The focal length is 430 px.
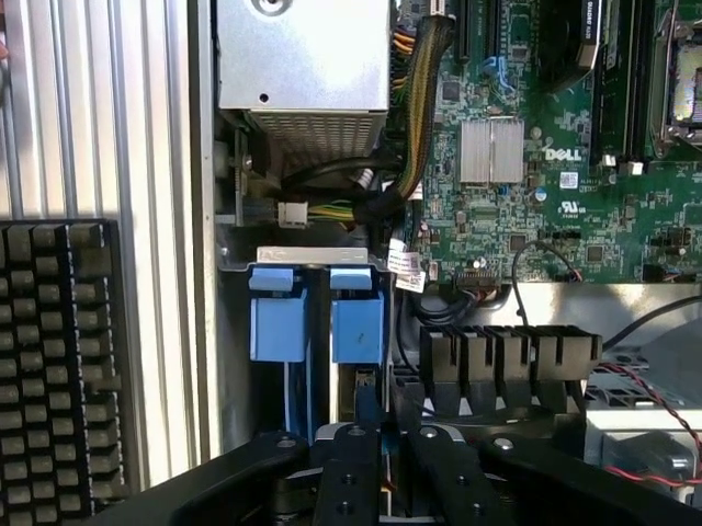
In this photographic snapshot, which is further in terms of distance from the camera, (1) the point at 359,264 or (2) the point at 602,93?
(2) the point at 602,93

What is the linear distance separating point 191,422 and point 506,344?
254 millimetres

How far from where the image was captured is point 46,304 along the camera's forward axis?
0.296 m

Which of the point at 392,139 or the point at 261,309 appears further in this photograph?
the point at 392,139

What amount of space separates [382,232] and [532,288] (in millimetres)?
137

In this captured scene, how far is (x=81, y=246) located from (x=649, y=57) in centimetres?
41.9

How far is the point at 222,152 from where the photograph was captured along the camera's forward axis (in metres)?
0.166

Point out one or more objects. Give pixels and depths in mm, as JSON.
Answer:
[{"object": "disk", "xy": [358, 326], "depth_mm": 176}]

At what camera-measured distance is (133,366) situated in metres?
0.336

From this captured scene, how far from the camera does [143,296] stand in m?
0.334

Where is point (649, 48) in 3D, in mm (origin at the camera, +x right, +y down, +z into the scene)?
(209, -153, 298)

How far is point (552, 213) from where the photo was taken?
0.313 meters

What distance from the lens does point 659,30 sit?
11.75 inches

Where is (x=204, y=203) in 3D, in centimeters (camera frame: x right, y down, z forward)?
(-5.3, -2.4, 15.8)

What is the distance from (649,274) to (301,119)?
28.5 cm

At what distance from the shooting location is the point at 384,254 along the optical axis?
10.35 inches

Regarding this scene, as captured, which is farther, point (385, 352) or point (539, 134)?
point (539, 134)

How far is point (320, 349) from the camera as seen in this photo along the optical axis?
0.220 metres
